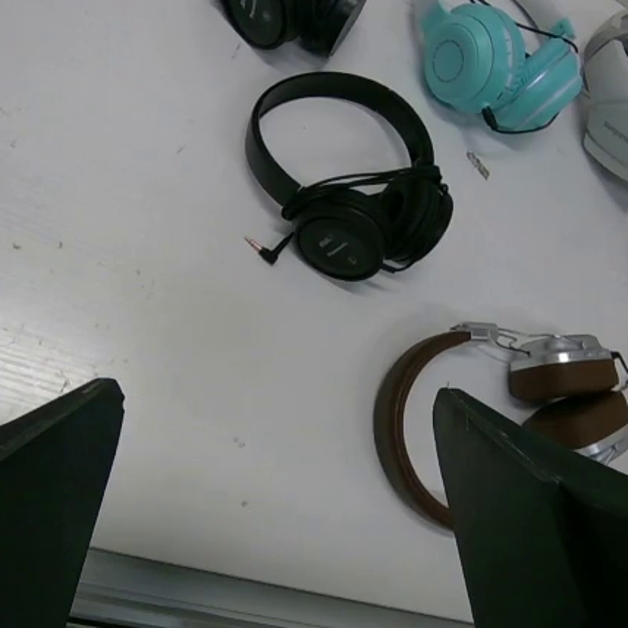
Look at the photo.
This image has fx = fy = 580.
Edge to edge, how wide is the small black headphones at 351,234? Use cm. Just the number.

13.6

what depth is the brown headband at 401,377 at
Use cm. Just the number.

43.4

